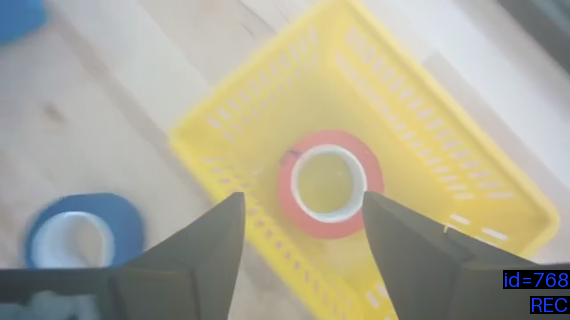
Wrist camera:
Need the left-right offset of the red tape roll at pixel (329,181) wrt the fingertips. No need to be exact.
2 cm to the right.
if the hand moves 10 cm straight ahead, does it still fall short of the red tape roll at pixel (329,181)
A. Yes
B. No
B.
